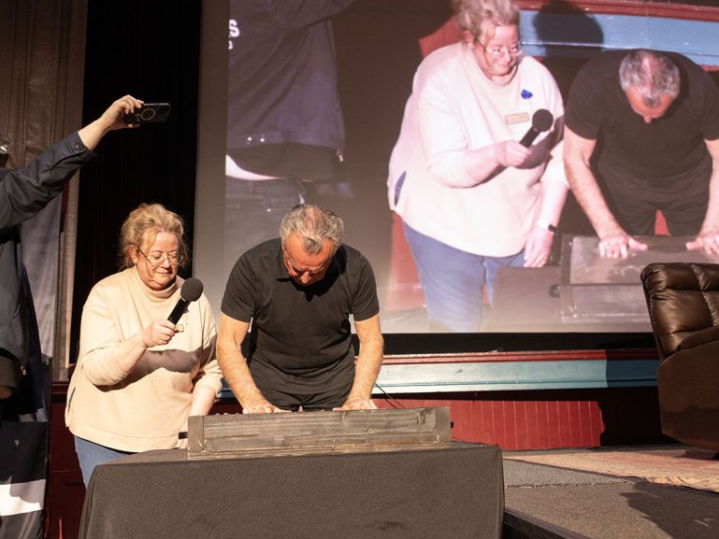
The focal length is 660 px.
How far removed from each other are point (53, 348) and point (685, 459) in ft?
9.80

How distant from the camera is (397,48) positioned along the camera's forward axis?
3.99 m

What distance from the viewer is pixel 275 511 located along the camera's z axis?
1246 millimetres

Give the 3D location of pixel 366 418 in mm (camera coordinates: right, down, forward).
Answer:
(15, 302, 1331)

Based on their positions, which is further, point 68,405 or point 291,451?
point 68,405

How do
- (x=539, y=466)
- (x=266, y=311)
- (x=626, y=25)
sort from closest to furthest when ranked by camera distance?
(x=266, y=311) < (x=539, y=466) < (x=626, y=25)

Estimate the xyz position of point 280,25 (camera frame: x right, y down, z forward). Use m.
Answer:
(-0.47, -1.44, 3.97)

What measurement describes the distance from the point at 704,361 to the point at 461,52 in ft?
7.33

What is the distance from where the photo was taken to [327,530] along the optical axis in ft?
4.15

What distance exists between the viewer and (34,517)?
2.67 meters

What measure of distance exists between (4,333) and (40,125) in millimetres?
2172

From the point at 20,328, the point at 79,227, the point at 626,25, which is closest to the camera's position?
the point at 20,328

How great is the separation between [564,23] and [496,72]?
0.59m

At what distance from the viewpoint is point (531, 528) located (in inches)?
57.9

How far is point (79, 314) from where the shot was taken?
3549mm

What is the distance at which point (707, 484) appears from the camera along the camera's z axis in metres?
2.19

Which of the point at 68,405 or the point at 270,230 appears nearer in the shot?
the point at 68,405

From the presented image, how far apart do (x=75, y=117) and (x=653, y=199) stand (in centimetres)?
337

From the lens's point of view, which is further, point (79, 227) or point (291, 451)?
point (79, 227)

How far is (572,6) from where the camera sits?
165 inches

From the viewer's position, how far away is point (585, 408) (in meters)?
3.90

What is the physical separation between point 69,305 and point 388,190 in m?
1.82

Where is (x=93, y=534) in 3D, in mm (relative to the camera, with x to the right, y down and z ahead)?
(-471, 472, 1179)
